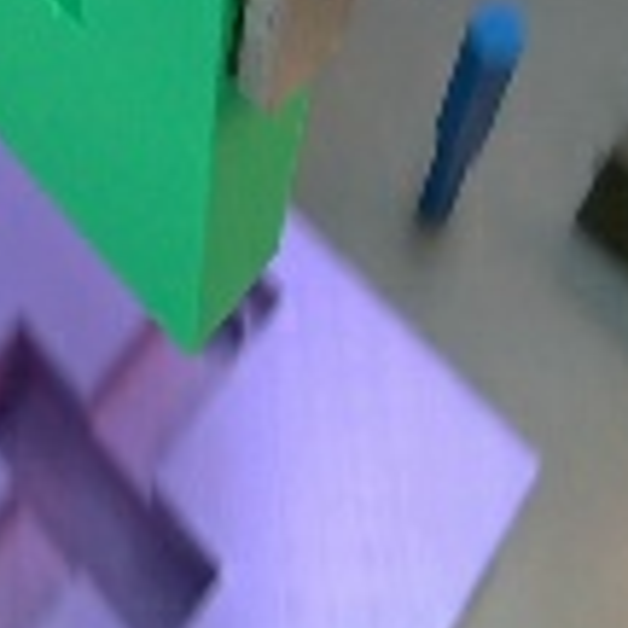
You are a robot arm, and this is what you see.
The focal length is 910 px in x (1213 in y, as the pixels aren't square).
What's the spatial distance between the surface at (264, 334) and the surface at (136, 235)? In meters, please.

0.160m

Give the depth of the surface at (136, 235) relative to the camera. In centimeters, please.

19.3cm

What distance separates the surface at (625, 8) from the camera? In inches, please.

20.0in

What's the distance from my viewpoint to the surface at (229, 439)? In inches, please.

13.2in

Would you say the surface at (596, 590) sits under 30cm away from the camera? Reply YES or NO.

NO

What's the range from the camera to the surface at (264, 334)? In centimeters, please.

35.1cm

